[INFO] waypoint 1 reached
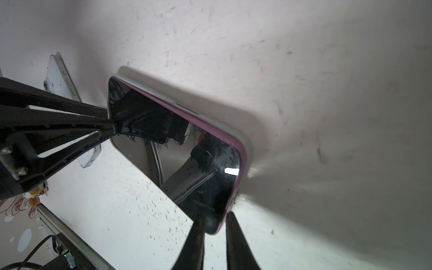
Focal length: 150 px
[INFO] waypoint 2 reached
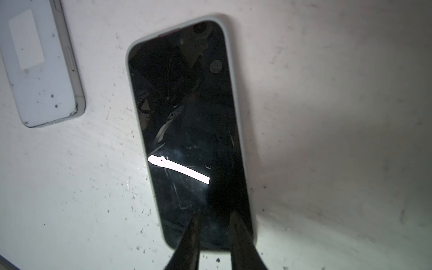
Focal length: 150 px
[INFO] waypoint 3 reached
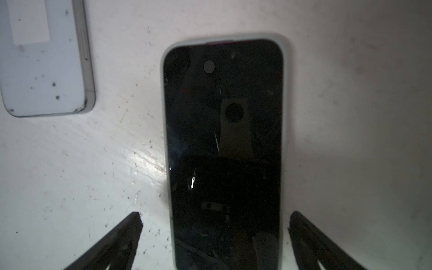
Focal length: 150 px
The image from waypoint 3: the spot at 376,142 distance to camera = 3.6 inches
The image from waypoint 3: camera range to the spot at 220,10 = 3.7 inches
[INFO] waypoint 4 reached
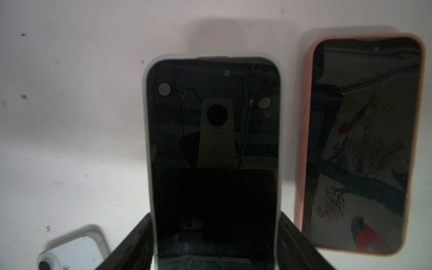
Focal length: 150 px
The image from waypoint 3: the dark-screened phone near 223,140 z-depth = 3.7 inches
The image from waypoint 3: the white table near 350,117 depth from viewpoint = 3.6 inches
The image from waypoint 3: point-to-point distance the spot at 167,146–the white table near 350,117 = 4.5 inches
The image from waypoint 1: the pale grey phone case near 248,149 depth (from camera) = 3.8 inches
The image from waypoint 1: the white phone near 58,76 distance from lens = 8.1 inches
